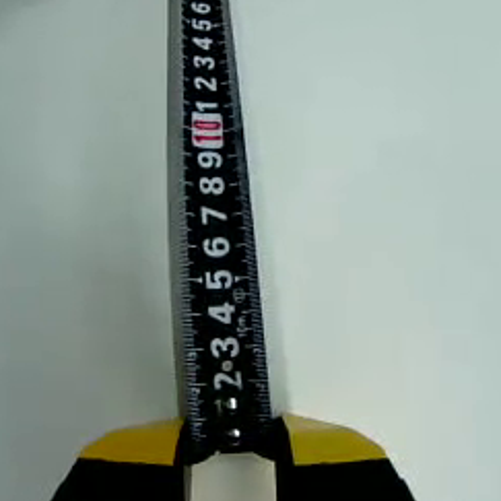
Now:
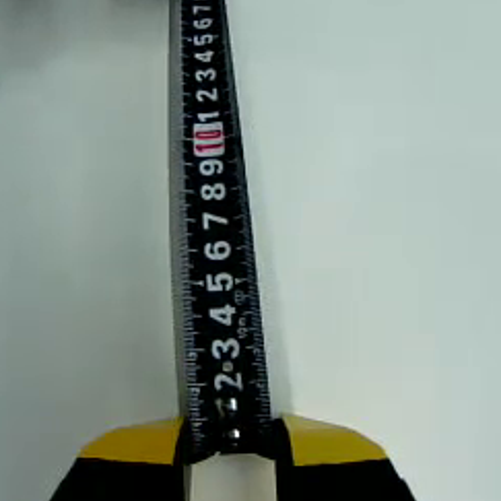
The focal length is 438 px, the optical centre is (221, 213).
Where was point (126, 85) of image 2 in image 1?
[127, 21]
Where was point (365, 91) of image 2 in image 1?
[359, 28]
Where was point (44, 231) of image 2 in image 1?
[45, 157]
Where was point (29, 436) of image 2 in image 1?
[26, 362]
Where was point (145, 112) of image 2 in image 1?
[145, 45]
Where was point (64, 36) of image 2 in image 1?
out of view
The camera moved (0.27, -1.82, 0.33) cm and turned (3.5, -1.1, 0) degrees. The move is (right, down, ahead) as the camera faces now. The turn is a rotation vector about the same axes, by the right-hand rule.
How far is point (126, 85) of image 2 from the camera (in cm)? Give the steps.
In image 1: (127, 21)
Lens distortion: too large to triangulate
Depth ≈ 17.6 cm
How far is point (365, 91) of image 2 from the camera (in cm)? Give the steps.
In image 1: (359, 28)
Lens distortion: too large to triangulate
Depth ≈ 16.8 cm
